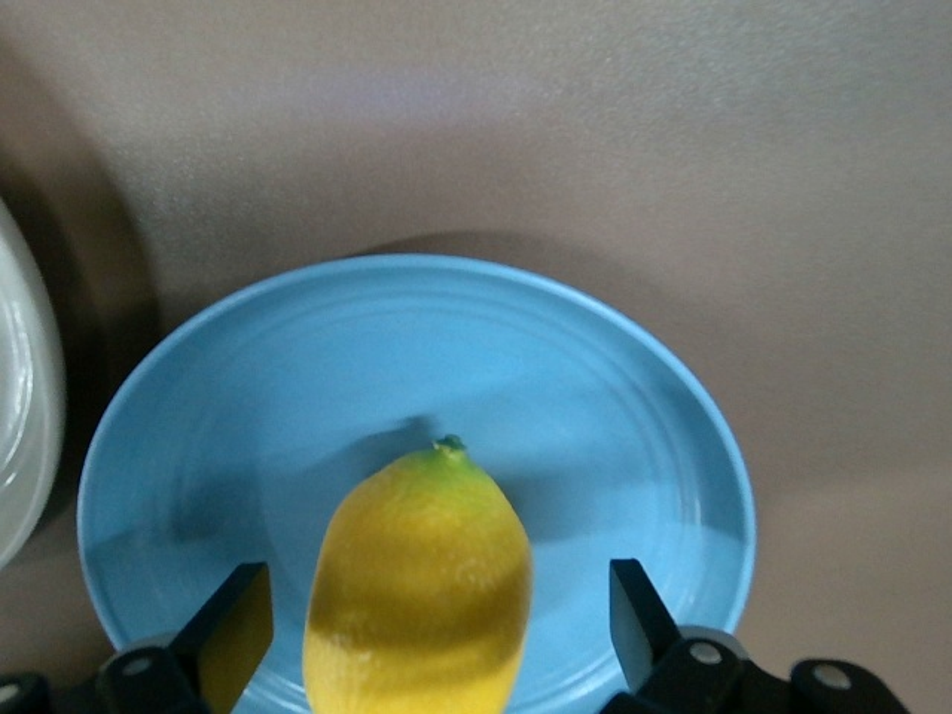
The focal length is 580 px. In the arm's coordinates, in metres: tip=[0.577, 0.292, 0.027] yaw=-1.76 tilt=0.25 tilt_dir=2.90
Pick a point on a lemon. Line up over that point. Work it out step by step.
Lemon: pixel (420, 580)
Going straight down, the gripper lands at: (441, 568)
Error right in the image ≈ -0.003 m
Error up in the image ≈ 0.017 m (measured in the arm's xy plane; from this camera angle, the point appears below the landing spot)
Image right, in the arm's axes = (cos(yaw), sin(yaw)) = (cos(-1.76), sin(-1.76)) = (-0.188, -0.982)
Image up, in the arm's axes = (-sin(yaw), cos(yaw)) = (0.982, -0.188)
Move = error right × image right + error up × image up = -0.003 × (-0.188, -0.982) + 0.017 × (0.982, -0.188) = (0.017, 0.000) m
Goal = tip + move = (0.577, 0.292) + (0.017, 0.000) = (0.594, 0.292) m
Distance to move = √(0.017² + 0.000²) = 0.017 m
Lined up before the move (within 0.02 m)? 0.017 < 0.02, so yes
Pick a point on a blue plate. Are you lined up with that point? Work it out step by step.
Blue plate: pixel (565, 386)
Going straight down, the gripper lands at: (441, 568)
Error right in the image ≈ 0.036 m
Error up in the image ≈ 0.049 m
Image right, in the arm's axes = (cos(yaw), sin(yaw)) = (cos(-1.76), sin(-1.76)) = (-0.188, -0.982)
Image up, in the arm's axes = (-sin(yaw), cos(yaw)) = (0.982, -0.188)
Move = error right × image right + error up × image up = 0.036 × (-0.188, -0.982) + 0.049 × (0.982, -0.188) = (0.041, -0.045) m
Goal = tip + move = (0.577, 0.292) + (0.041, -0.045) = (0.618, 0.247) m
Distance to move = √(0.041² + (-0.045)²) = 0.061 m
Lined up (within 0.02 m)? 0.061 ≥ 0.02, so no
